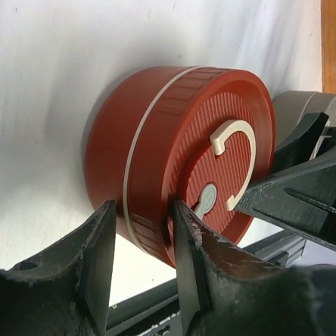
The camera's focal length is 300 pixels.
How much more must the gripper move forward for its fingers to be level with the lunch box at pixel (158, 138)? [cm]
1.2 cm or so.
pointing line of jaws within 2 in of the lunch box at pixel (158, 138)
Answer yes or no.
yes
